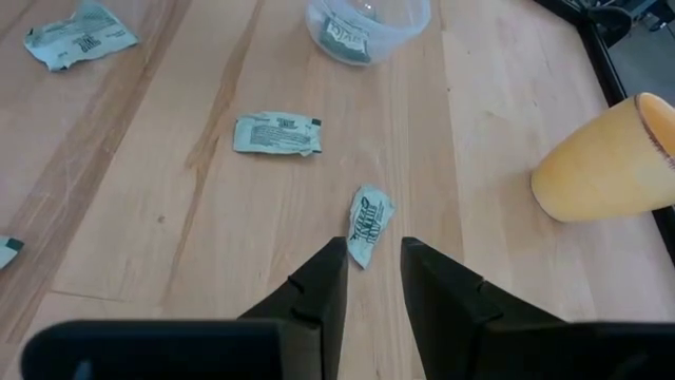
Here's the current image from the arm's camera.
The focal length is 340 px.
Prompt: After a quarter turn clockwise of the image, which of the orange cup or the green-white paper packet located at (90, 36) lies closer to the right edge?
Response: the green-white paper packet

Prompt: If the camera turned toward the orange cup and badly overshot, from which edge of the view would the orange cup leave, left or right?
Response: left

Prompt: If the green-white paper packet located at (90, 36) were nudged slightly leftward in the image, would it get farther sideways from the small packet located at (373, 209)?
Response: yes

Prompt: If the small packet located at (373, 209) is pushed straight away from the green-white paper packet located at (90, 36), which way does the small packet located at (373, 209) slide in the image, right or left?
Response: right

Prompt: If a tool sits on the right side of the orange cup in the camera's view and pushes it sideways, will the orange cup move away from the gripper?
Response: no

